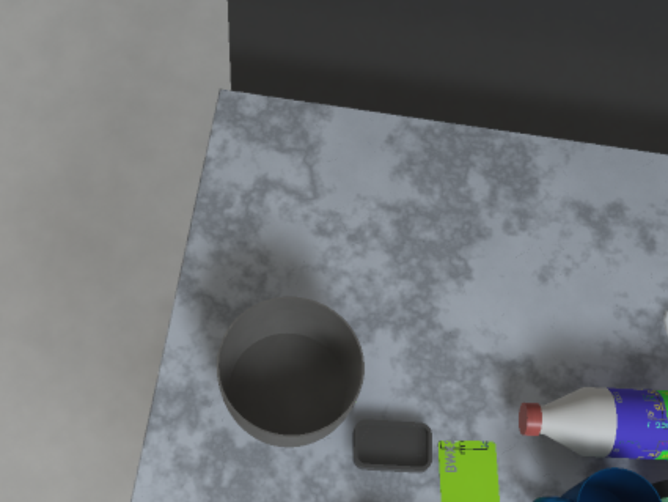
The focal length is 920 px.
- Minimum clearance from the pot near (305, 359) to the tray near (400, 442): 0.013 m
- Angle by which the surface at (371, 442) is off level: 0 deg
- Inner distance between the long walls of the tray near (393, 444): 0.039 m
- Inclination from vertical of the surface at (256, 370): 90 deg
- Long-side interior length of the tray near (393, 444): 0.065 m
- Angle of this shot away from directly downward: 26 deg
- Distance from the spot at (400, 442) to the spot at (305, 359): 0.120 m
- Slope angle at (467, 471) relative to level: 0 deg
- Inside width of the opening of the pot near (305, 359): 0.127 m
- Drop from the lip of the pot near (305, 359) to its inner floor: 0.069 m
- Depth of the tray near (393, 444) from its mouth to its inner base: 0.008 m
